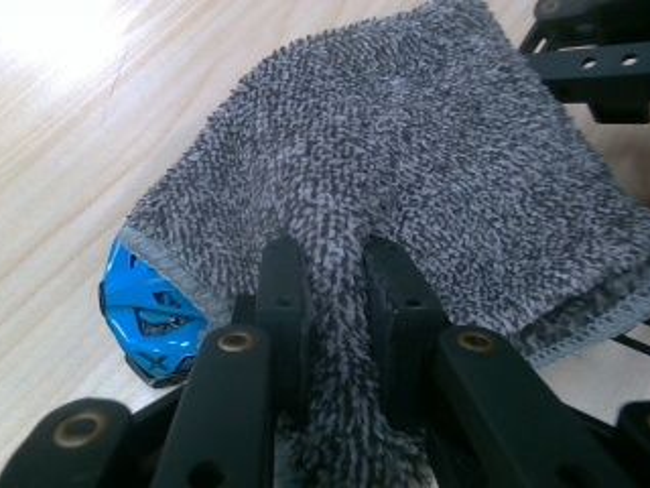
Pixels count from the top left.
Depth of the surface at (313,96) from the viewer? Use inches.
4.9 in
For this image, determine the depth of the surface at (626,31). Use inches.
5.7 in
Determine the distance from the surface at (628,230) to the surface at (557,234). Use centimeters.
1.4 cm
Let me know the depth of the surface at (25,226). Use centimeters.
17.0 cm
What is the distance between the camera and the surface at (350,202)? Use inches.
4.1 in
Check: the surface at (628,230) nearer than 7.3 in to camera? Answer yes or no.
yes
